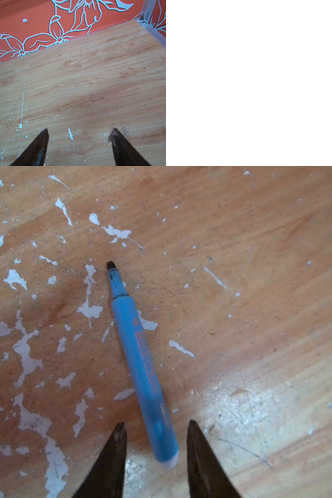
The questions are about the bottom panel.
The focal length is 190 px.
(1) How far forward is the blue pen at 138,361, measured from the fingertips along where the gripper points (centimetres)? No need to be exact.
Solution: 3 centimetres
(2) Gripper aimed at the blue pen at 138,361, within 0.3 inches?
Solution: no
